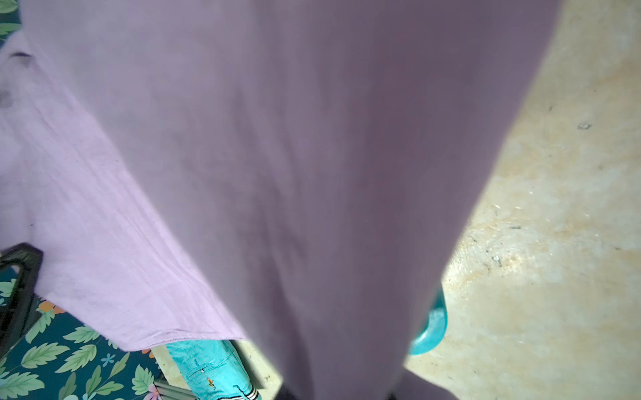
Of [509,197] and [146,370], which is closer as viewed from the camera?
[509,197]

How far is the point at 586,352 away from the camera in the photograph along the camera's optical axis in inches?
8.09

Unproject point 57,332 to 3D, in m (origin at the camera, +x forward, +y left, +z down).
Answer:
(0.572, 0.681, 0.321)

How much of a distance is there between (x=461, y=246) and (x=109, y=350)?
922mm

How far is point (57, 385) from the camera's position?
1.805 ft

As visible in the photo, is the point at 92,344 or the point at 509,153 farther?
the point at 92,344

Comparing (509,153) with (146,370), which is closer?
(509,153)

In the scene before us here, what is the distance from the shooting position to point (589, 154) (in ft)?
0.56

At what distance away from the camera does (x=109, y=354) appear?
632 millimetres

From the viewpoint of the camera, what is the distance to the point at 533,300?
0.692ft

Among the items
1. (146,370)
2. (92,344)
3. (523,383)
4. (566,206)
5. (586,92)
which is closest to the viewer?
(586,92)

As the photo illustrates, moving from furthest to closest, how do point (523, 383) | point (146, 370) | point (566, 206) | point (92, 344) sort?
point (146, 370)
point (92, 344)
point (523, 383)
point (566, 206)

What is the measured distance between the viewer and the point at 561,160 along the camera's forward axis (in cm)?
17.7

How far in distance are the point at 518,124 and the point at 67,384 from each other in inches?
39.94

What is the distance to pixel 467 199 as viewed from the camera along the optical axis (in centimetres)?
19.9

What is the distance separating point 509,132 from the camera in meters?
0.19

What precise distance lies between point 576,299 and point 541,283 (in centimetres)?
2.7

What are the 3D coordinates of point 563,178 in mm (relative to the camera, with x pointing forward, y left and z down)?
(180, -192, -14)

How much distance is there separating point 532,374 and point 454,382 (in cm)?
7.8

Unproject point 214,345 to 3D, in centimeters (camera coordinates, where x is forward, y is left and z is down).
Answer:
(44.1, 21.7, 27.2)

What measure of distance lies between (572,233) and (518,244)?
0.04m

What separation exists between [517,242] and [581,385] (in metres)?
0.15

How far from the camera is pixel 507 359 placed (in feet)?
0.77
